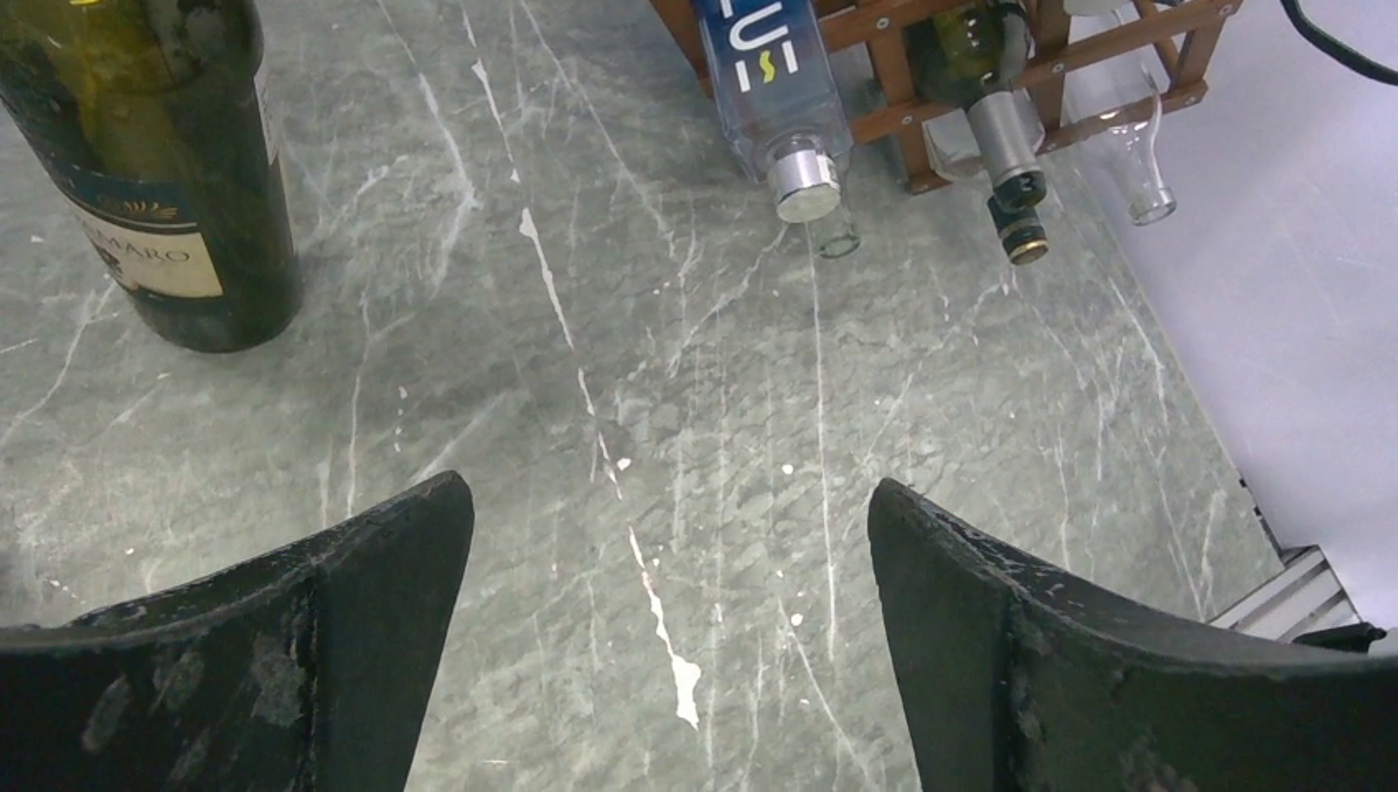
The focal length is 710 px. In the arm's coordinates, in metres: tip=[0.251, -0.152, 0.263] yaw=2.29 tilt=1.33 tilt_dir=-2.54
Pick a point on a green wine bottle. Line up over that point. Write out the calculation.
Green wine bottle: pixel (165, 182)
Going straight down, the gripper lands at: (481, 618)
Offset right in the image ≈ -0.140 m
Offset up in the image ≈ 0.115 m
Image right, in the arm's axes = (cos(yaw), sin(yaw)) = (cos(2.29), sin(2.29)) = (-0.659, 0.752)
Image up, in the arm's axes = (-sin(yaw), cos(yaw)) = (-0.752, -0.659)
Move = offset right · image right + offset up · image up = -0.140 · (-0.659, 0.752) + 0.115 · (-0.752, -0.659) = (0.006, -0.181) m
Goal = tip + move = (0.251, -0.152) + (0.006, -0.181) = (0.257, -0.333) m
Distance to move = √(0.006² + (-0.181)²) = 0.181 m
Already lined up (within 0.02 m)? 0.181 ≥ 0.02, so no
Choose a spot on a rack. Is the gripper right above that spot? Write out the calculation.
Rack: pixel (892, 99)
Going straight down, the gripper lands at: (481, 618)
Offset right in the image ≈ 0.222 m
Offset up in the image ≈ 0.352 m
Image right, in the arm's axes = (cos(yaw), sin(yaw)) = (cos(2.29), sin(2.29)) = (-0.659, 0.752)
Image up, in the arm's axes = (-sin(yaw), cos(yaw)) = (-0.752, -0.659)
Move = offset right · image right + offset up · image up = 0.222 · (-0.659, 0.752) + 0.352 · (-0.752, -0.659) = (-0.411, -0.065) m
Goal = tip + move = (0.251, -0.152) + (-0.411, -0.065) = (-0.160, -0.217) m
Distance to move = √((-0.411)² + (-0.065)²) = 0.416 m
Lined up (within 0.02 m)? 0.416 ≥ 0.02, so no
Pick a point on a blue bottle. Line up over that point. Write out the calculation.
Blue bottle: pixel (767, 66)
Going straight down, the gripper lands at: (481, 618)
Offset right in the image ≈ 0.082 m
Offset up in the image ≈ 0.251 m
Image right, in the arm's axes = (cos(yaw), sin(yaw)) = (cos(2.29), sin(2.29)) = (-0.659, 0.752)
Image up, in the arm's axes = (-sin(yaw), cos(yaw)) = (-0.752, -0.659)
Move = offset right · image right + offset up · image up = 0.082 · (-0.659, 0.752) + 0.251 · (-0.752, -0.659) = (-0.243, -0.104) m
Goal = tip + move = (0.251, -0.152) + (-0.243, -0.104) = (0.008, -0.256) m
Distance to move = √((-0.243)² + (-0.104)²) = 0.264 m
Already lined up (within 0.02 m)? 0.264 ≥ 0.02, so no
